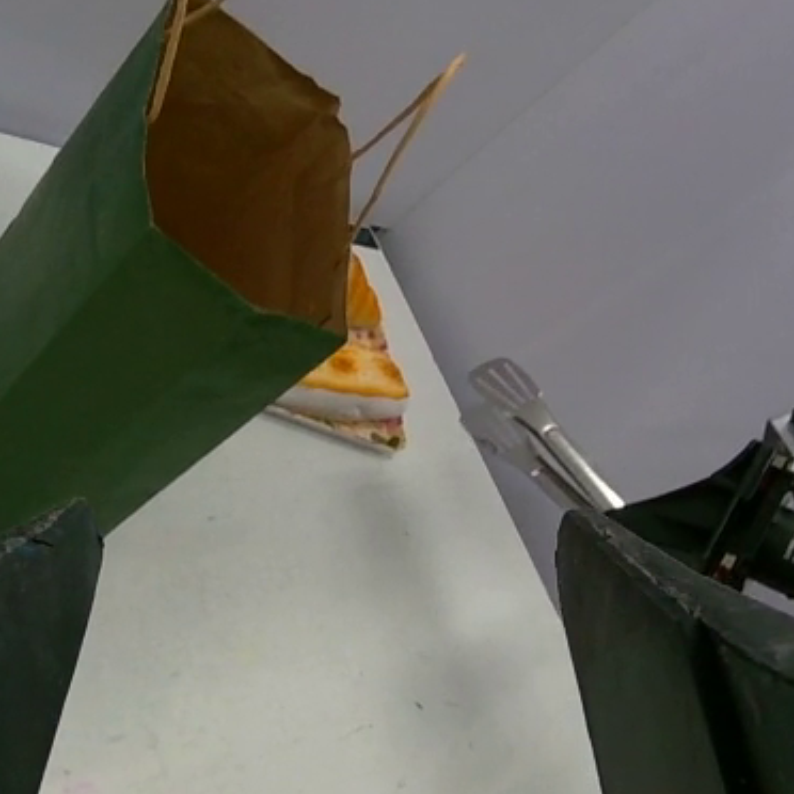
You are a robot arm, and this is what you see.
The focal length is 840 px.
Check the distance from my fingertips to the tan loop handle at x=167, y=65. Close to 12.0 in.
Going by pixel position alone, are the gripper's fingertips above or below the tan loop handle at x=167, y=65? In the photo, the gripper's fingertips are below the tan loop handle at x=167, y=65.
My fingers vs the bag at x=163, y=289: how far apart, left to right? 2.9 in to the left or so.
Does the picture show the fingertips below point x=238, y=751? No.
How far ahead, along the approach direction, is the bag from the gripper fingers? Looks like 7.2 in.
